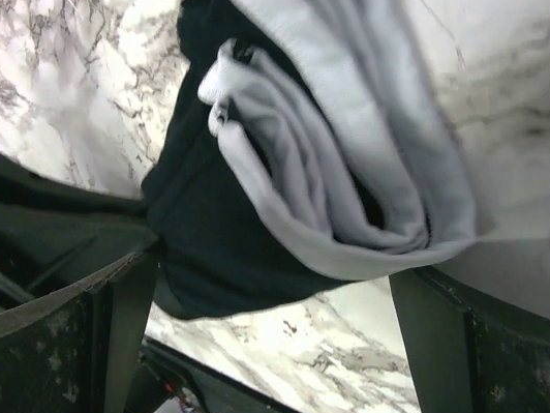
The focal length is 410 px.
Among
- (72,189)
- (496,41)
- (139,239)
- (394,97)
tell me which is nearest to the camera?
(496,41)

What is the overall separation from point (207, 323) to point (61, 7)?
0.238 meters

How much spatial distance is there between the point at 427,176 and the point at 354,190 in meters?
0.022

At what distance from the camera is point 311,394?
0.874ft

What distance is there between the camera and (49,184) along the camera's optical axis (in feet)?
0.834

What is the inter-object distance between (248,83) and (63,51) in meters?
0.181

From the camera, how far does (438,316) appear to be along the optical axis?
3.94 inches

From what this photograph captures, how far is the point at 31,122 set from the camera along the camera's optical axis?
364 mm

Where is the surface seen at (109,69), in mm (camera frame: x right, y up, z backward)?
(-90, 74, -221)

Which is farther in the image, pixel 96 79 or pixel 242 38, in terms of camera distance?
pixel 96 79

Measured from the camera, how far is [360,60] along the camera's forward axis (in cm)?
11.2

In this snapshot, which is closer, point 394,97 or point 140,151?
point 394,97

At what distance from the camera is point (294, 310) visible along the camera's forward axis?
8.76 inches

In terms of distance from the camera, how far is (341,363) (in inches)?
8.61

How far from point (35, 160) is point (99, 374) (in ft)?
1.260

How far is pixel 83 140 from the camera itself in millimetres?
302

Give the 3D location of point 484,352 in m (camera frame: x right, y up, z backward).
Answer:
(0.041, -0.028, -0.077)

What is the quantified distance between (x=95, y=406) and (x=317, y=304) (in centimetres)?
12.0

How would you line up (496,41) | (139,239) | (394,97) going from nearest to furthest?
(496,41)
(394,97)
(139,239)

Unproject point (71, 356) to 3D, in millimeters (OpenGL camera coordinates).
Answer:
(-47, -35, -94)

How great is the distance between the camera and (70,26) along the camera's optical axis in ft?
0.738

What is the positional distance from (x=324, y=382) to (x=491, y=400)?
0.184 meters

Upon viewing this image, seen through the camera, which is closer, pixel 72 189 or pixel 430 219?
pixel 430 219
